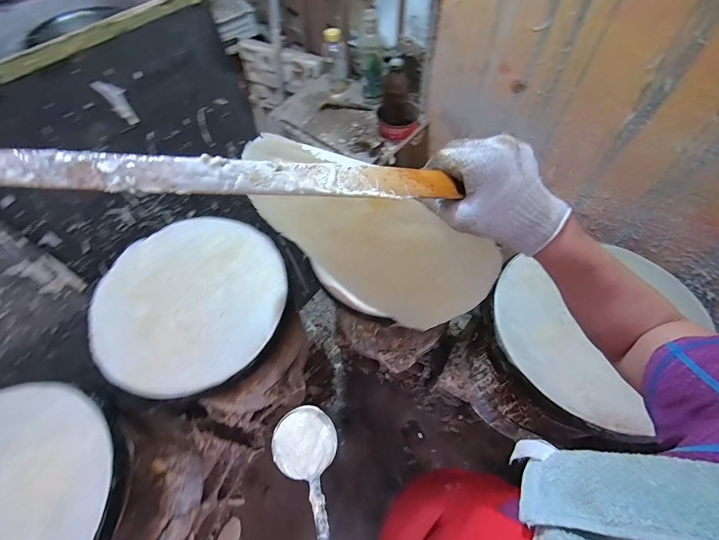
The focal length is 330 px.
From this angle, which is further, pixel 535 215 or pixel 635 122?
pixel 635 122

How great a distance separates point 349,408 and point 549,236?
132.7cm

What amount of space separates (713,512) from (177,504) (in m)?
0.930

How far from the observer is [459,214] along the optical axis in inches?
12.45

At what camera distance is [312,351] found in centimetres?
113.3

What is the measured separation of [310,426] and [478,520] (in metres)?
0.292

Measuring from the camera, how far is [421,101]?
103.0 centimetres

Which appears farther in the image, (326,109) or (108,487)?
(326,109)

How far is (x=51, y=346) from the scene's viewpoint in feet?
2.593

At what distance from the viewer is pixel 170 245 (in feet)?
2.415

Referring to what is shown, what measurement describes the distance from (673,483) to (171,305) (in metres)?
0.736

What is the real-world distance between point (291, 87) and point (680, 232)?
4.457 feet

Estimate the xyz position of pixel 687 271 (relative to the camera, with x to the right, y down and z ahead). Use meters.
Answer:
(0.774, 0.004, 0.787)

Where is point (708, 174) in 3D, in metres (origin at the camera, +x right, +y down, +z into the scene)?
(0.676, -0.185, 0.647)

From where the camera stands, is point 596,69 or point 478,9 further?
point 478,9

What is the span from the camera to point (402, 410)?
1.475m

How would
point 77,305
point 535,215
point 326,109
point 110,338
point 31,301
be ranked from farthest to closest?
point 326,109 → point 77,305 → point 31,301 → point 110,338 → point 535,215

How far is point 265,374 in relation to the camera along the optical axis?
0.789 metres

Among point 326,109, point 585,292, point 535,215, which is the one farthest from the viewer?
point 326,109

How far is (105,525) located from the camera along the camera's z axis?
51.8 cm

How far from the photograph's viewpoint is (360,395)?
1492mm

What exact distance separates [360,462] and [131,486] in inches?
35.74

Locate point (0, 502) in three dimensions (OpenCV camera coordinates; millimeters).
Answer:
(-555, 360, 517)
